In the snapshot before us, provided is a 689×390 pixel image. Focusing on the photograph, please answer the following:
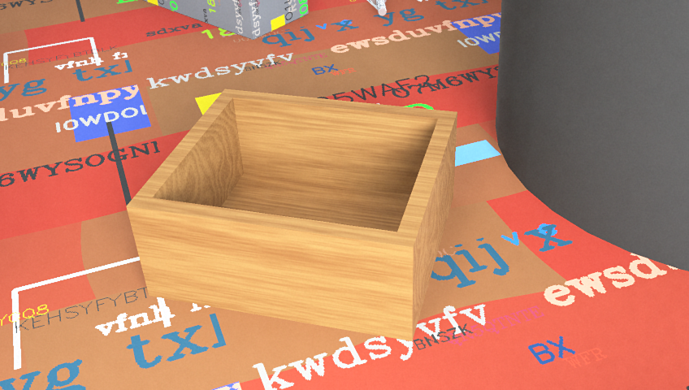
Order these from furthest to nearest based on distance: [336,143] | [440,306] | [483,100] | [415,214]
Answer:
[483,100] > [336,143] > [440,306] > [415,214]

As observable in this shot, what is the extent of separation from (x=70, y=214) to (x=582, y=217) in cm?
19.8

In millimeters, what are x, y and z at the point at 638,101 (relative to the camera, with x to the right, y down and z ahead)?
(93, -29, 247)

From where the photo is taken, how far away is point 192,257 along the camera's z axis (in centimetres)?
25.3

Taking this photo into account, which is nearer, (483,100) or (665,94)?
(665,94)

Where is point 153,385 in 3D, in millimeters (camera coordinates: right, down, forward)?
(-58, 58, 238)

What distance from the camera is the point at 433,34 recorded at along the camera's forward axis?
436 millimetres

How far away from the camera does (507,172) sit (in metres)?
0.322

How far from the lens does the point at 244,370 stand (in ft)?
0.791

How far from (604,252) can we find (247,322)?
0.129 m

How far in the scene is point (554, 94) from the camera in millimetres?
276

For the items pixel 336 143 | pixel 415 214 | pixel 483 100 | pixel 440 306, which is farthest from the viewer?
pixel 483 100

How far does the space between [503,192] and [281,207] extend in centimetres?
8.8

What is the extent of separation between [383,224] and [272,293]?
5.9 cm

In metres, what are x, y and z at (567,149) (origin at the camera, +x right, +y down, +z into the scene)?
(0.080, -0.016, 0.280)

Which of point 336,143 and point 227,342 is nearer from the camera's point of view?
point 227,342

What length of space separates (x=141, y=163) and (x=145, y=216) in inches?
3.83

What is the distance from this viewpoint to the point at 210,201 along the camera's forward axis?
296 mm

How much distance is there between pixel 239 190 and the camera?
315 mm

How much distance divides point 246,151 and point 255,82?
0.294ft

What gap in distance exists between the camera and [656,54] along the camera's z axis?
23.5 centimetres

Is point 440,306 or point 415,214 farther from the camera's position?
point 440,306

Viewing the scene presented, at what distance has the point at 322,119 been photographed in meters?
0.299
